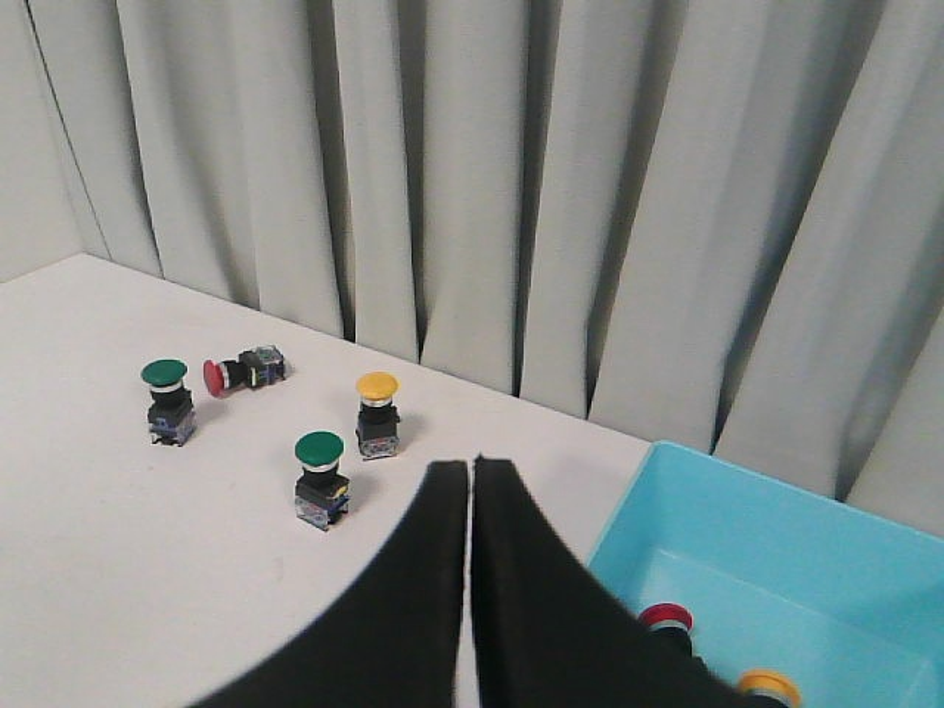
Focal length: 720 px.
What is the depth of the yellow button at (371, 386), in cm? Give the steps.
True span ≈ 3.6 cm
Endpoints: (357, 386), (397, 386)
Apparent span = 397 - 357 = 40 px
Depth = focal length * true span / apparent span = 720 * 3.6 / 40 = 64.8 cm
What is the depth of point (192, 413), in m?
0.70
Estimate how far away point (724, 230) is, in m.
0.59
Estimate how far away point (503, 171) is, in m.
0.66
